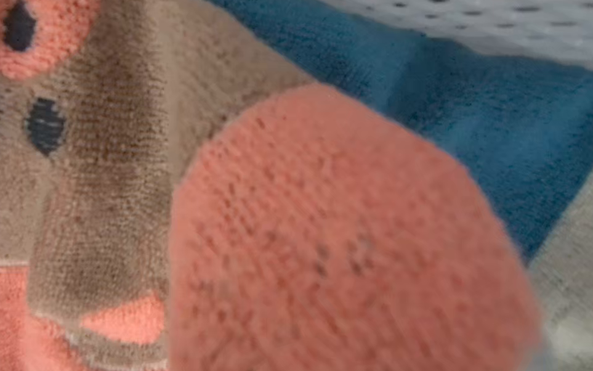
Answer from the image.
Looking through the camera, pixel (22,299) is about 10.0 centimeters away.
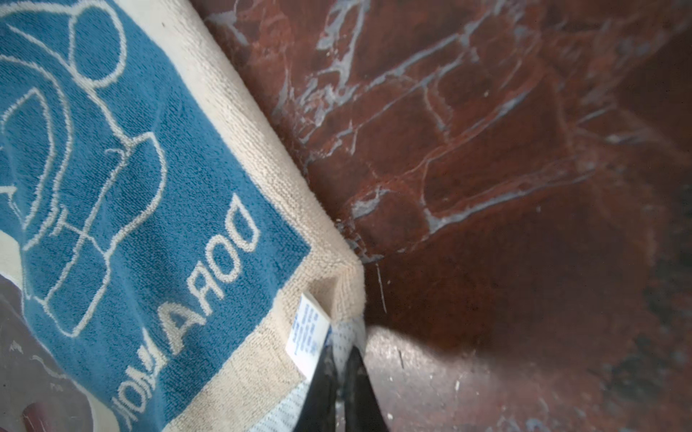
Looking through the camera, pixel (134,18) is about 12.7 centimeters away.
